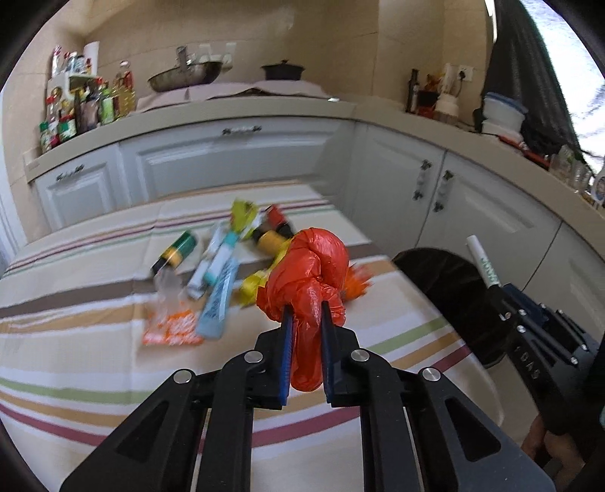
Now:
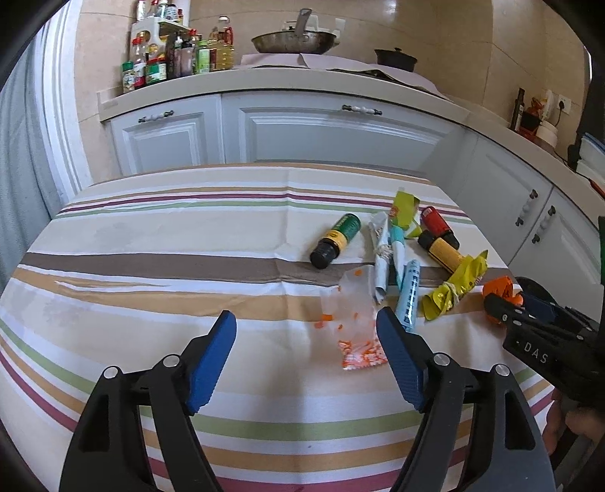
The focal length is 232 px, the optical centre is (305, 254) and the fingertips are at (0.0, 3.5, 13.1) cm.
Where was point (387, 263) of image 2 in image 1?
[207, 266]
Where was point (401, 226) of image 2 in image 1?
[237, 230]
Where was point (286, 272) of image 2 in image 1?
[138, 287]
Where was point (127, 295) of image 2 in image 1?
[45, 324]
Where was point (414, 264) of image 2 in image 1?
[229, 262]
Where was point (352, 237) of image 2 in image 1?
[188, 250]
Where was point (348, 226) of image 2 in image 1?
[181, 242]
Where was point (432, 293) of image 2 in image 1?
[243, 283]
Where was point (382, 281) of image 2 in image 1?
[195, 281]
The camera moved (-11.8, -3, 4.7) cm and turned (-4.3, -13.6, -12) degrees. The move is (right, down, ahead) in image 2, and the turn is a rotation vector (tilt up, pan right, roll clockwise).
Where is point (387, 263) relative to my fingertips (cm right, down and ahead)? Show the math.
Same point in image 1: (207, 266)
Lens distortion: too large to triangulate
Depth by eye ≈ 19.8 cm
Right of the camera ≈ 7.3 cm
Down from the camera ≈ 0.8 cm
From the fingertips = (right, down, depth) - fingertips = (7.3, 0.8, 19.8) - (0.0, 3.5, 13.1) = (7.3, -2.7, 6.7) cm
Is that point where the fingertips would close? no
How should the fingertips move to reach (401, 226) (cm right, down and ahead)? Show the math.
Same point in image 1: (237, 230)
Lens distortion: too large to triangulate
Depth by eye ≈ 24.9 cm
Right of the camera ≈ 11.0 cm
Down from the camera ≈ -3.2 cm
From the fingertips = (right, down, depth) - fingertips = (11.0, -3.2, 24.9) - (0.0, 3.5, 13.1) = (11.0, -6.7, 11.8) cm
Is that point where the fingertips would close? no
